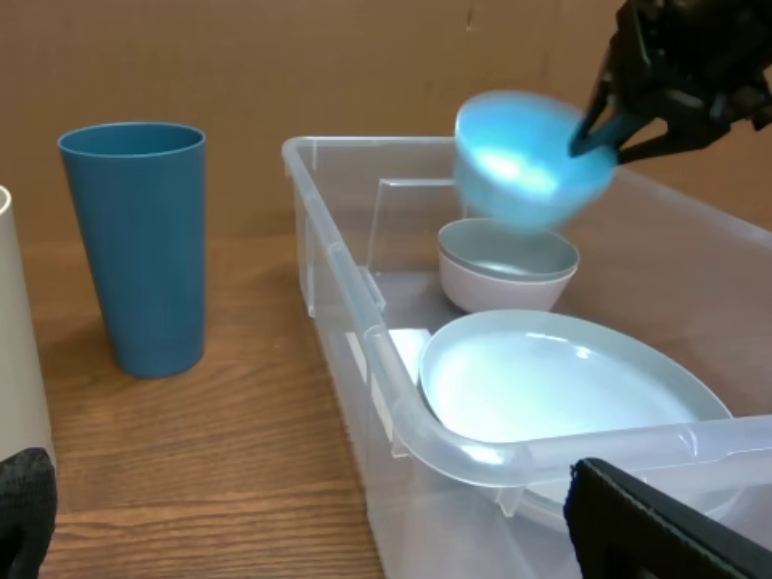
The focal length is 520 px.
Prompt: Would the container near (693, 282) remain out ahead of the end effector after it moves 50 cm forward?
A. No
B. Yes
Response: A

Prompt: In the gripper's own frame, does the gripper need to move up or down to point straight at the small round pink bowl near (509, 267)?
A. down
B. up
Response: A

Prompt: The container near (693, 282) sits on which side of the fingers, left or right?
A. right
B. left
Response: A

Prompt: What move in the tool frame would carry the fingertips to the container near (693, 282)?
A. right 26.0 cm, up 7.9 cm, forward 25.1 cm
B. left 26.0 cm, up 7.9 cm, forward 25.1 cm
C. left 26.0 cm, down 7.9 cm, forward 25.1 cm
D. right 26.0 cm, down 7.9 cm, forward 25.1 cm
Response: D

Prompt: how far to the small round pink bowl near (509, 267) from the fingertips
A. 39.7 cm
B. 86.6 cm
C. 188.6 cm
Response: A

